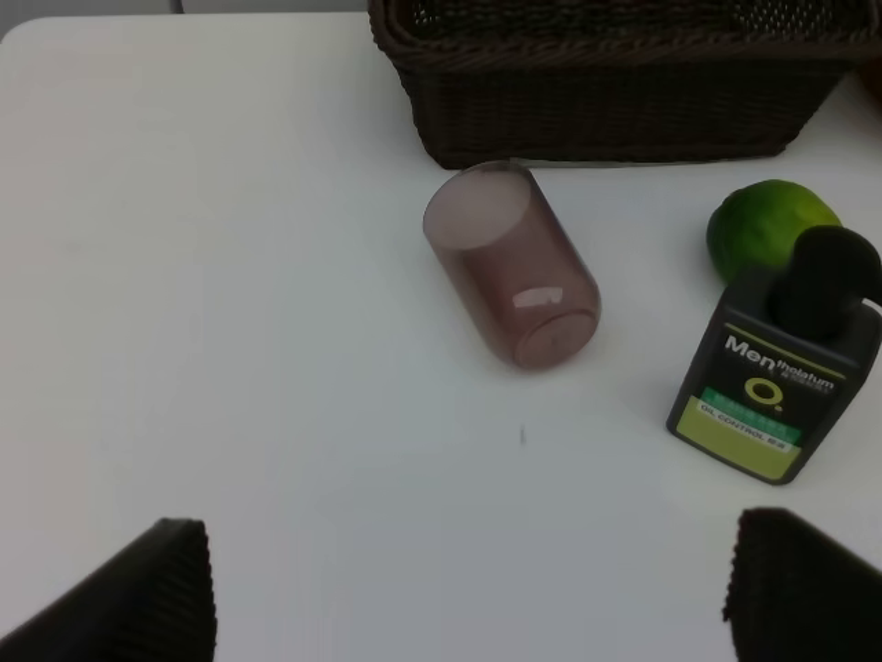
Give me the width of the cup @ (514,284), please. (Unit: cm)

5.5 cm

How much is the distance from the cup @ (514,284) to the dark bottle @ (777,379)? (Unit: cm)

12.6 cm

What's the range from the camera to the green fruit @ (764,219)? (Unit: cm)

44.2 cm

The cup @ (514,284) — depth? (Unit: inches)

15.9 in

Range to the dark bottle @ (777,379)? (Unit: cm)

34.4 cm

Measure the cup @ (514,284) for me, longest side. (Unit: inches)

4.4 in

